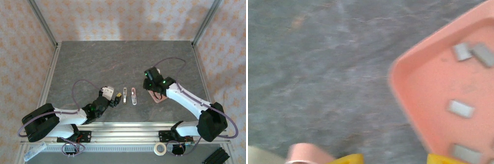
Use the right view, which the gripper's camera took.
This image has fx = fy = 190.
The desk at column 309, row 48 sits 23.9 cm from the camera.
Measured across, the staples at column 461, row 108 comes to 1.3 cm.
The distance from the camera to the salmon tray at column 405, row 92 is 20.6 cm.
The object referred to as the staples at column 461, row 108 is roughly 2.4 cm long.
